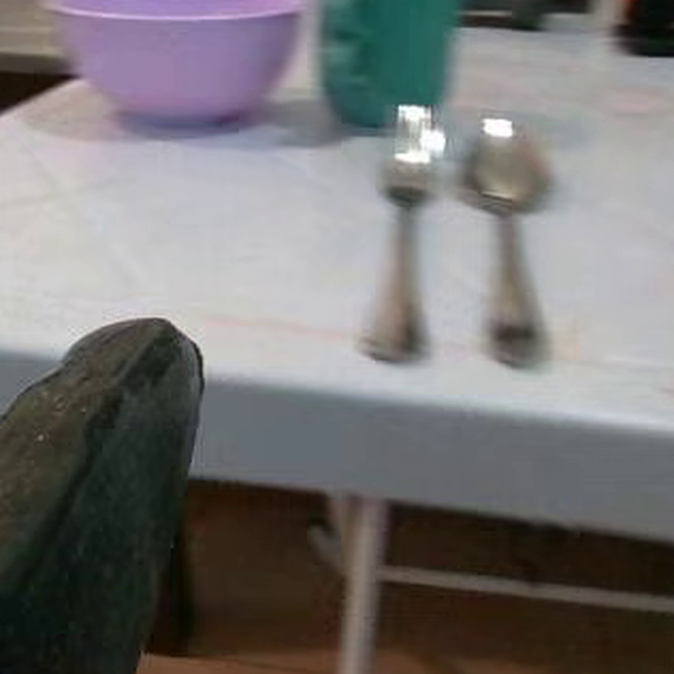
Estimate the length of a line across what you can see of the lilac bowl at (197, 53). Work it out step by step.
Real size ~ 11.4 cm
Edges: (69, 53), (291, 53)
Size in the image = 291 - 69 = 222 px
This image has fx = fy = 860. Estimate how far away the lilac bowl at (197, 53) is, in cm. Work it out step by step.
Depth = focal length * real size / size in the image = 860 * 11.4 / 222 = 44.2 cm
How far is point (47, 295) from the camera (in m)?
0.292
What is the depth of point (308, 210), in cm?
36.8
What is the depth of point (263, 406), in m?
0.256
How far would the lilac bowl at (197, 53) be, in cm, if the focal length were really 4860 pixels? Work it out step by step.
Depth = focal length * real size / size in the image = 4860 * 11.4 / 222 = 249.6 cm
